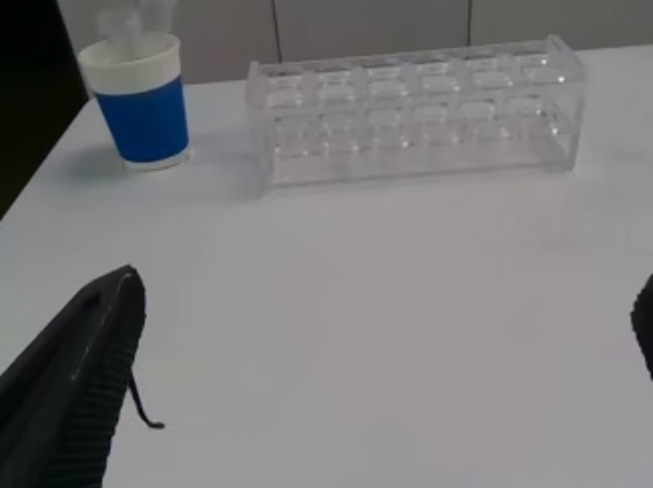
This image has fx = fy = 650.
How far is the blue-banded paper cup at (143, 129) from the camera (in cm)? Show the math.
Actual size ≈ 8.4 cm
Edge pixels: (131, 61), (151, 167)
Size in the image = √((151 − 131)² + (167 − 61)²) = 108 px
Depth = focal length × actual size ÷ size in the image = 650 × 8.4 ÷ 108 = 50.6 cm
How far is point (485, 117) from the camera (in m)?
0.46
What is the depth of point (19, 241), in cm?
46.8
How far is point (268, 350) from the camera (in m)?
0.36
